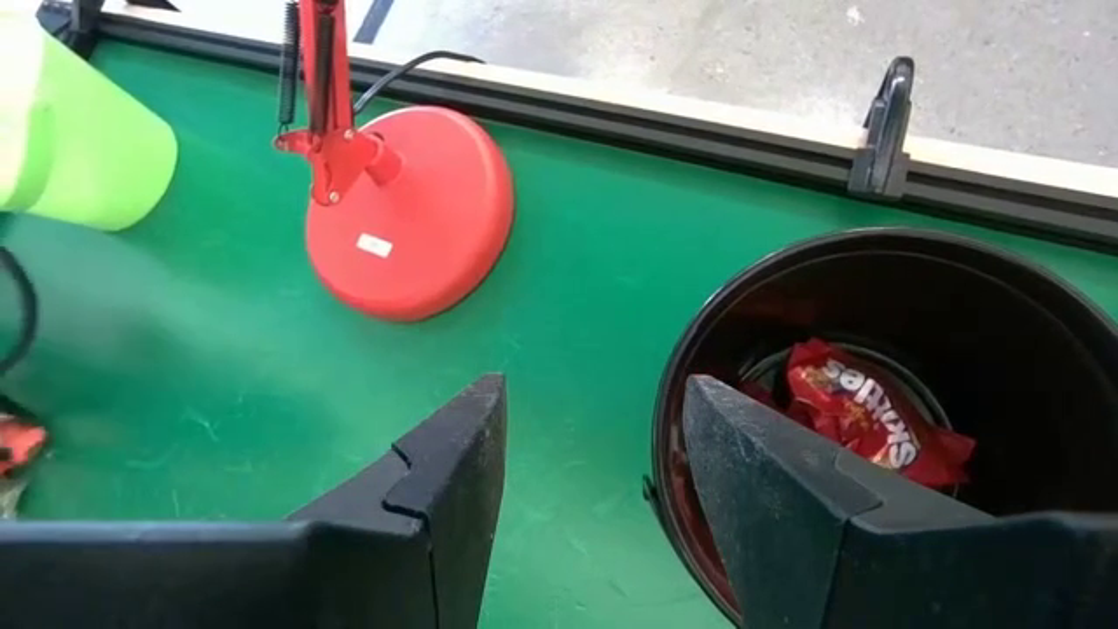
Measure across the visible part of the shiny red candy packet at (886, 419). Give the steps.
True size ~ 8.6 cm
Edges: (789, 366), (963, 462)
Size in the image = sqrt((963 - 789)**2 + (462 - 366)**2) = 199 px
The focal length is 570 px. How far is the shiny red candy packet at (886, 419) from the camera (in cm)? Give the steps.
Distance = focal length * true size / size in the image = 570 * 8.6 / 199 = 24.6 cm
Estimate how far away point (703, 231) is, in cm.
32.8
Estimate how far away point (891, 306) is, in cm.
24.1
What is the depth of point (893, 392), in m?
0.249
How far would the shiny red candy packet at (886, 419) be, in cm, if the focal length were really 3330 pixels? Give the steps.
Distance = focal length * true size / size in the image = 3330 * 8.6 / 199 = 143.9 cm
